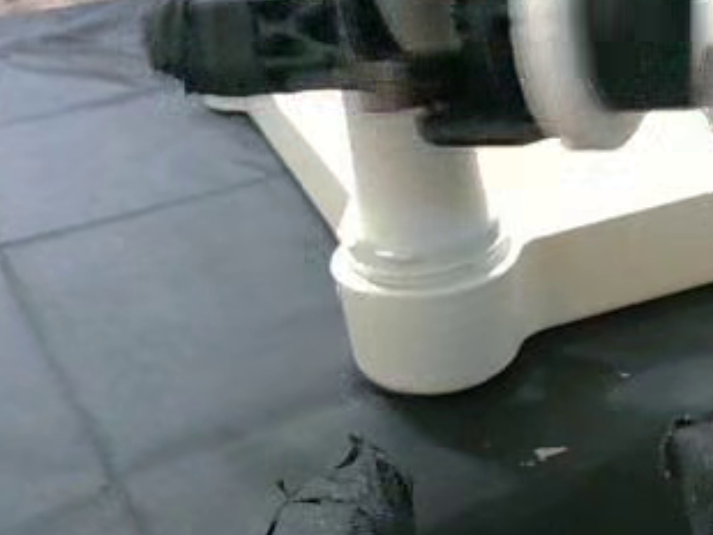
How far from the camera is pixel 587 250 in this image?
287 millimetres

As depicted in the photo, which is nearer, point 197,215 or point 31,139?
point 197,215

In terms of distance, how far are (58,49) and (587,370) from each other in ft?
1.988

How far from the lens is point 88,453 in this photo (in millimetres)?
288

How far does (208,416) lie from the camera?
29.6 cm

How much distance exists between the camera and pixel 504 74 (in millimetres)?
198

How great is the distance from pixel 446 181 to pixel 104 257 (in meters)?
0.209

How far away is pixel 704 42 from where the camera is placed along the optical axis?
0.577ft

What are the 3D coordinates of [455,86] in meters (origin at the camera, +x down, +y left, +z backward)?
(-0.039, -0.022, -0.210)

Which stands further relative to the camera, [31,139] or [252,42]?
[31,139]

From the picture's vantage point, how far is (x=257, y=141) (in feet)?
1.733

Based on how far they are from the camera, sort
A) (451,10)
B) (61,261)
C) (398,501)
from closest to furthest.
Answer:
(398,501)
(451,10)
(61,261)

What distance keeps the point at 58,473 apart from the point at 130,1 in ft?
2.356

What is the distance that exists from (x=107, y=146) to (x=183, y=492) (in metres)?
0.326

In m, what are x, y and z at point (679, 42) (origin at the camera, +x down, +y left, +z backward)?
(-0.043, -0.062, -0.180)

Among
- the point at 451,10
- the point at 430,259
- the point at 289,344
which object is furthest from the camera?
the point at 289,344

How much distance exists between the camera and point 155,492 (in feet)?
0.870

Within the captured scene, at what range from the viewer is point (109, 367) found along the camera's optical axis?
33.1cm

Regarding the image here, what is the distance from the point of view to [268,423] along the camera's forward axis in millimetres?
288

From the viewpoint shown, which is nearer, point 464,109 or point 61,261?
point 464,109

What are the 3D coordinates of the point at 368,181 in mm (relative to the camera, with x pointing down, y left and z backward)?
(-23, -4, -258)

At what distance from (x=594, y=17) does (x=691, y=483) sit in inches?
4.51

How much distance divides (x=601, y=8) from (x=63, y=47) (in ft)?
2.185
